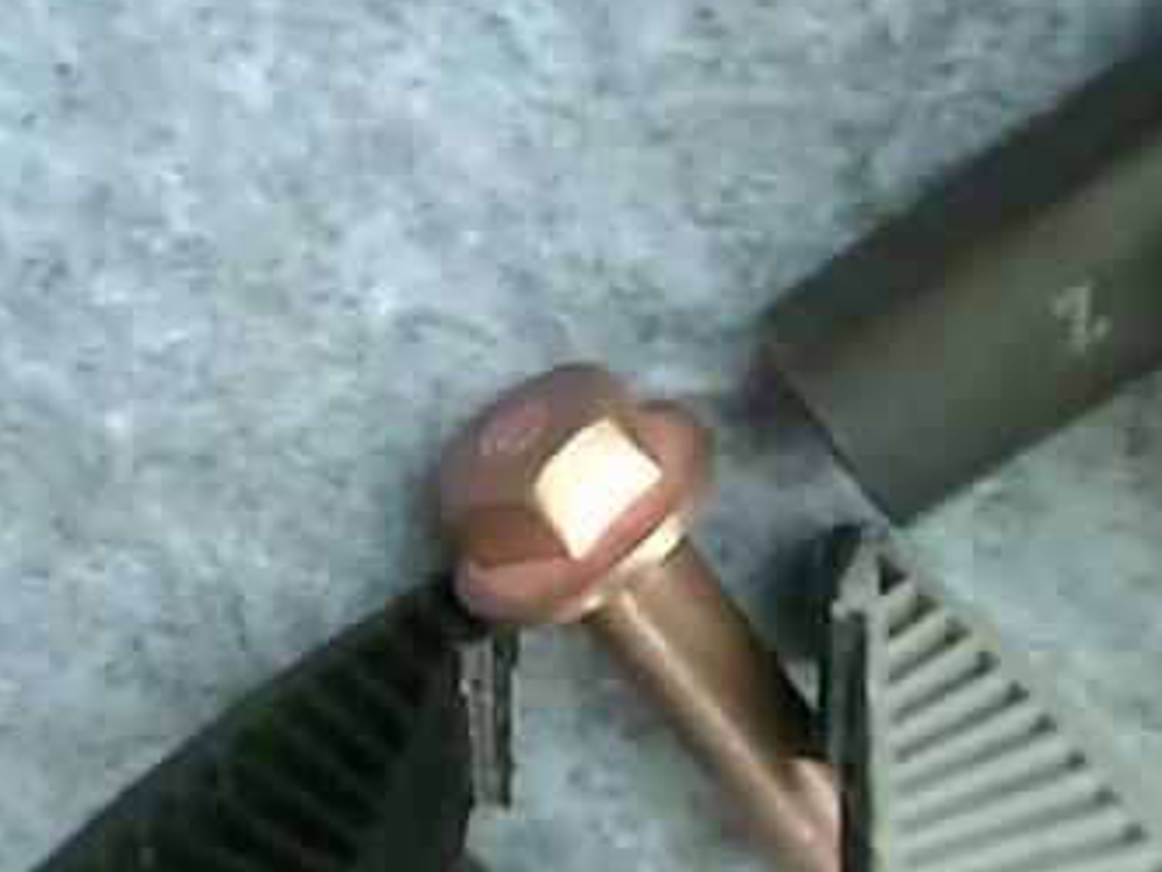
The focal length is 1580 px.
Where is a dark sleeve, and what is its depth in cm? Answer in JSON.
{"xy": [1055, 285], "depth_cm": 9.9}
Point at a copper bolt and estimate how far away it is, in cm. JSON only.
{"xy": [582, 495], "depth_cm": 10.4}
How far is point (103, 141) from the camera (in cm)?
10.7
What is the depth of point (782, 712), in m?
0.12
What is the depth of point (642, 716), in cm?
12.5
